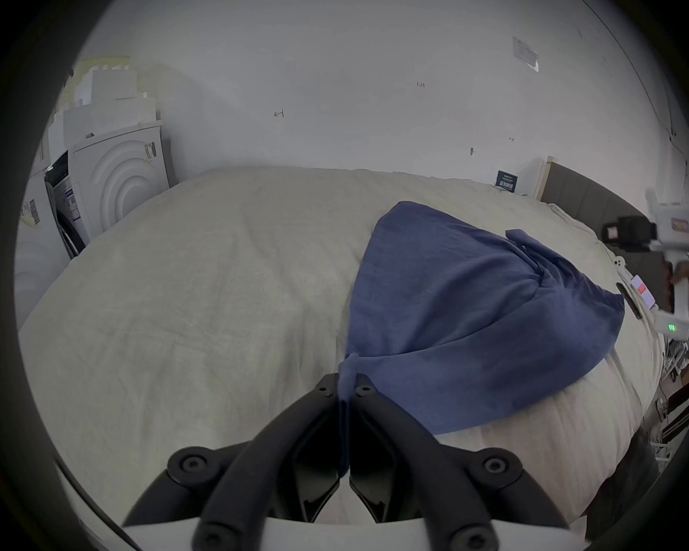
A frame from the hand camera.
What's the depth to the spot at (406, 271)? Give it in cm. Format: JSON
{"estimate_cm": 26.2}
Could you check which is nearer to the camera, the spot at (288, 129) or the spot at (303, 265)? Format: JSON
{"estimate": "spot at (303, 265)"}
From the camera, how far is the spot at (482, 243)? Give it in cm. Format: JSON
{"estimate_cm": 33.2}
Report the depth value at the spot at (371, 192). Give it in cm. Format: JSON
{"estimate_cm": 55.8}
Looking at this photo, what's the depth of the spot at (453, 414)? Give it in cm. Format: JSON
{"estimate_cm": 13.6}
